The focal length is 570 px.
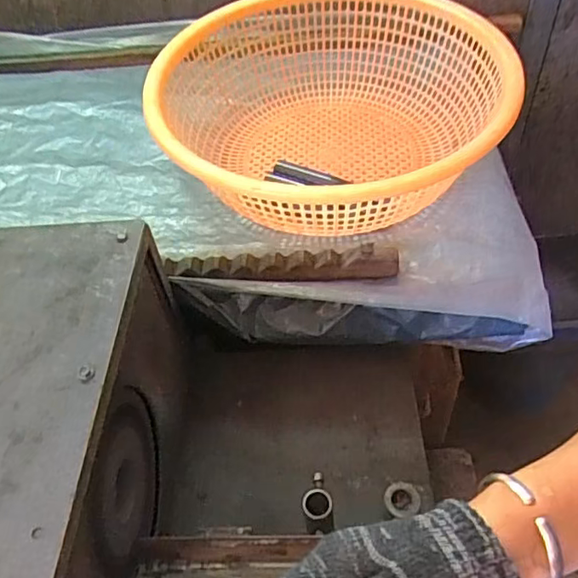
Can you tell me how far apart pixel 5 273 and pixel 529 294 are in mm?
501

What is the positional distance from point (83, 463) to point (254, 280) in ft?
0.89

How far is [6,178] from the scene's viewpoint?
0.74 meters

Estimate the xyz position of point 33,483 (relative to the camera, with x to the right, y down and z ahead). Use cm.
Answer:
(-16.7, 12.7, 37.4)

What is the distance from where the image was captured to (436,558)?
0.917 ft

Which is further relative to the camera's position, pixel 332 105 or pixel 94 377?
pixel 332 105

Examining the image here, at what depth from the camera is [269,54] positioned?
80.3 centimetres

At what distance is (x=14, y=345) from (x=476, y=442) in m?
1.32

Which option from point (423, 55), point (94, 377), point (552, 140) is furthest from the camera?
point (552, 140)

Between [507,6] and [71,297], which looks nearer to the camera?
[71,297]

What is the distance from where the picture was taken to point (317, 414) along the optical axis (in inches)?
25.37

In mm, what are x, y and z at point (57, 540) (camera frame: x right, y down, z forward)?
(-141, 153, 348)

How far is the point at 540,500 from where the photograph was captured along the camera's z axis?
31.3cm

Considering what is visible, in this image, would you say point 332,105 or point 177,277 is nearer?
point 177,277

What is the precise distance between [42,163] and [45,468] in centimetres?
50.2

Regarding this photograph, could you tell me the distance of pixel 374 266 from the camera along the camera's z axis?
0.60 meters

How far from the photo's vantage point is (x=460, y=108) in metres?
0.70

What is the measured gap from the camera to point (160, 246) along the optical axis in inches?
25.91

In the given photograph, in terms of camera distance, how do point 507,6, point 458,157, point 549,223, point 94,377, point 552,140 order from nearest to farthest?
point 94,377, point 458,157, point 507,6, point 552,140, point 549,223

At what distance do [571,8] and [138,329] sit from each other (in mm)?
882

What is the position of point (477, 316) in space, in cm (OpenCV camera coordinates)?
(19.0, 2.7, 57.8)

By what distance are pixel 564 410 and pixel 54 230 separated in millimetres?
1379

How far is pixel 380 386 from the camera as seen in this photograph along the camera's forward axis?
26.10 inches
